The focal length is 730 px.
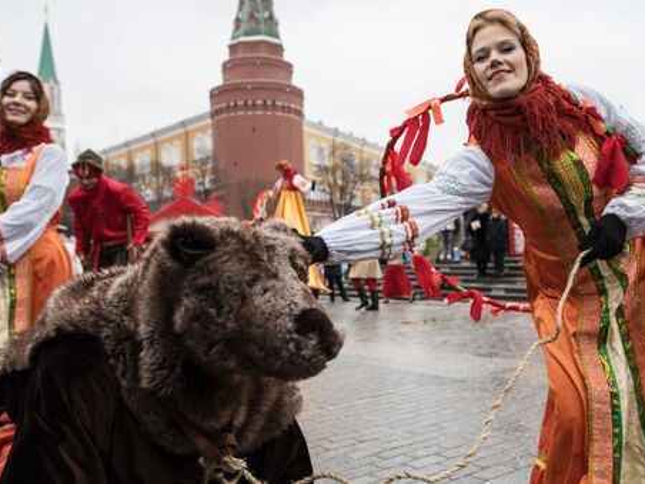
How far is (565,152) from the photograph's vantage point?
9.43 ft

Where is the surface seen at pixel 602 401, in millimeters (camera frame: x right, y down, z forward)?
(1052, 600, 2740)

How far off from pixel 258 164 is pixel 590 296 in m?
60.1

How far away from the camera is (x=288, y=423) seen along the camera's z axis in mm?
2178

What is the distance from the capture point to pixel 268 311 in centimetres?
175

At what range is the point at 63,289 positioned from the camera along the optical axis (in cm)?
219

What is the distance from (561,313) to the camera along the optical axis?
271 centimetres

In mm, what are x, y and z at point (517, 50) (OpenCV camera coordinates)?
(780, -766, 2925)

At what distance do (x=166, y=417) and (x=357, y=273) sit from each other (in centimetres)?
1244

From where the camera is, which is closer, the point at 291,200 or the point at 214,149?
the point at 291,200

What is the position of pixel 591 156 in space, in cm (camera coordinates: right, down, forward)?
(107, -34, 290)

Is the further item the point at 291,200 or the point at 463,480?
the point at 291,200

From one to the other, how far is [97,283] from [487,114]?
1708 mm

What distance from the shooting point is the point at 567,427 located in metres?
2.75

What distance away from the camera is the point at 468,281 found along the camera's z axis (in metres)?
17.8

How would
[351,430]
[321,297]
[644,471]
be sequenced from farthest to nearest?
[321,297] > [351,430] > [644,471]

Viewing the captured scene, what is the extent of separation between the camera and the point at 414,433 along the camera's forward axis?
16.3ft

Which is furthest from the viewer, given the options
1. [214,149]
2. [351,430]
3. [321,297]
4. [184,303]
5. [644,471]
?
[214,149]

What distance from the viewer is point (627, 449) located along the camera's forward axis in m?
2.77

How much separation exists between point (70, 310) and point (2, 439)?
64cm

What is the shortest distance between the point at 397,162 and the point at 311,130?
75.9 meters

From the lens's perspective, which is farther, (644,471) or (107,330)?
(644,471)

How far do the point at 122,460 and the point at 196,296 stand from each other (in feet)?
1.60
